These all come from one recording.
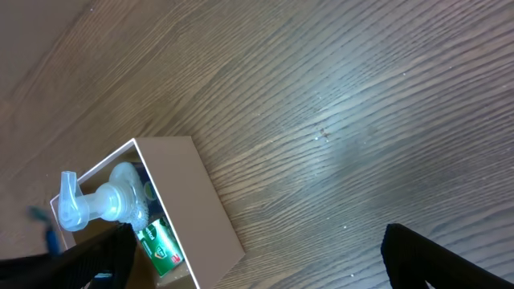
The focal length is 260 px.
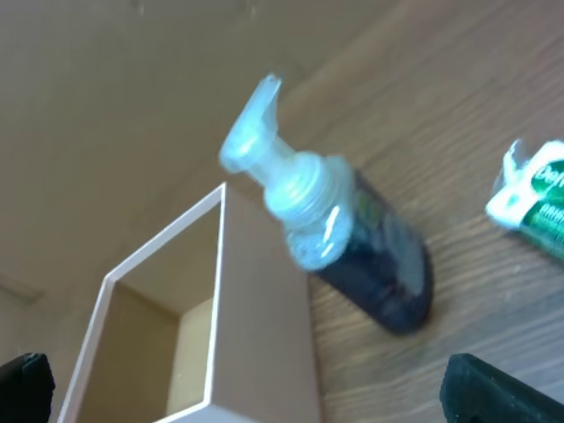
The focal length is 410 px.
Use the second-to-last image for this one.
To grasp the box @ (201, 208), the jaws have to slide left.
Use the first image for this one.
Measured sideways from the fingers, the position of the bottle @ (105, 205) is 16 cm left.
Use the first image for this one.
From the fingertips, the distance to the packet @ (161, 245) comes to 34 cm.
